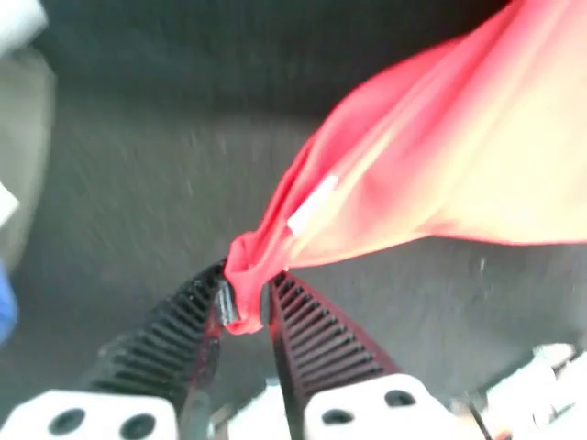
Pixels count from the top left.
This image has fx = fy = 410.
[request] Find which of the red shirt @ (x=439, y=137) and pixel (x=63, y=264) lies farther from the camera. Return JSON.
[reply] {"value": "pixel (x=63, y=264)"}
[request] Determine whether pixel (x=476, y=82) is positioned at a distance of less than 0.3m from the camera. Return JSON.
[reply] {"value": true}
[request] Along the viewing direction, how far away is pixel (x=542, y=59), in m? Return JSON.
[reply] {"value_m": 0.153}
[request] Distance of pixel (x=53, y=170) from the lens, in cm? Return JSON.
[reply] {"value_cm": 17.9}
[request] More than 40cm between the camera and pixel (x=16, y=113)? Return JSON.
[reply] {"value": false}
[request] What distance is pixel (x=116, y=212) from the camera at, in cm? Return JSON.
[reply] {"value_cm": 18.9}
